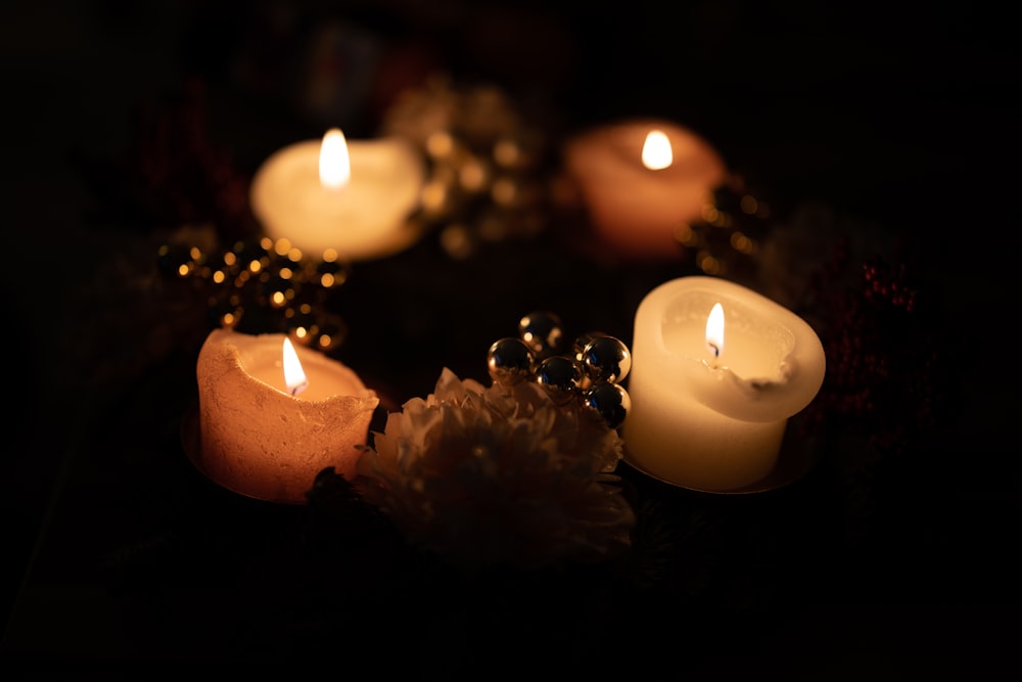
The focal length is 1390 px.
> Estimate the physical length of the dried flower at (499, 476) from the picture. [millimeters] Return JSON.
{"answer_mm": 88}
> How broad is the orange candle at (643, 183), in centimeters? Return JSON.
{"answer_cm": 6.9}
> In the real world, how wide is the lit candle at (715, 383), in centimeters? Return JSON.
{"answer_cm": 7.5}
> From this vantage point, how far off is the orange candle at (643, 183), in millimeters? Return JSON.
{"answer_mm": 685}
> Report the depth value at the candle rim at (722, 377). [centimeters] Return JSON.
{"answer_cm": 48.5}
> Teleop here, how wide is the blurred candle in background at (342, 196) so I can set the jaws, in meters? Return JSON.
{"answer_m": 0.080}
